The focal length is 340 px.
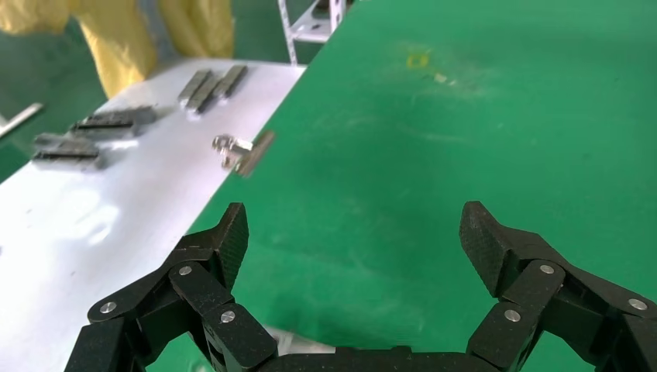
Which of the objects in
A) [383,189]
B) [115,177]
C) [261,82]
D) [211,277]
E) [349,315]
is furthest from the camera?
[261,82]

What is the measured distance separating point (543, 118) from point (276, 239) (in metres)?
0.356

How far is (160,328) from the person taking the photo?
9.9cm

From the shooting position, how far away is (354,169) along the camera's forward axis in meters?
0.385

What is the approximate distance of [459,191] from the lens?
352 millimetres

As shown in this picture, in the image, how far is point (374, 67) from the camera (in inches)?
20.51

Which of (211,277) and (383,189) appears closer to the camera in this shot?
(211,277)

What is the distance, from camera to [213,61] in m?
0.766

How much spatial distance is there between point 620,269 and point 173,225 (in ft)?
1.602

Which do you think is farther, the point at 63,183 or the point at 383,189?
the point at 63,183

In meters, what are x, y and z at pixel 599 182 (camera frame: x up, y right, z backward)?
(0.008, 0.279, -0.345)

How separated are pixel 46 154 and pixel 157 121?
192mm

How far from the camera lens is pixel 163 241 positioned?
43.8 centimetres

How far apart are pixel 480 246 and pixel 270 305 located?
0.206m

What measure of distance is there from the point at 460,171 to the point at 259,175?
8.88 inches

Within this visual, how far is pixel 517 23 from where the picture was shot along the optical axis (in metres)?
0.576

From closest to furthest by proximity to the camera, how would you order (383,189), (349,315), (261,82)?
(349,315)
(383,189)
(261,82)

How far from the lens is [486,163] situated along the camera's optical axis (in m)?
0.374

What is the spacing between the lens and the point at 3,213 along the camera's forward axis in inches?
21.27

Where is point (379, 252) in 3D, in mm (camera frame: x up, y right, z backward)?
(-58, 47, -315)

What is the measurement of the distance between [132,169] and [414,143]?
44.0 centimetres

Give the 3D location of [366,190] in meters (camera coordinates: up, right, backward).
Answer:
(0.000, 0.040, -0.363)

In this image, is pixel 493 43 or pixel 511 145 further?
pixel 493 43
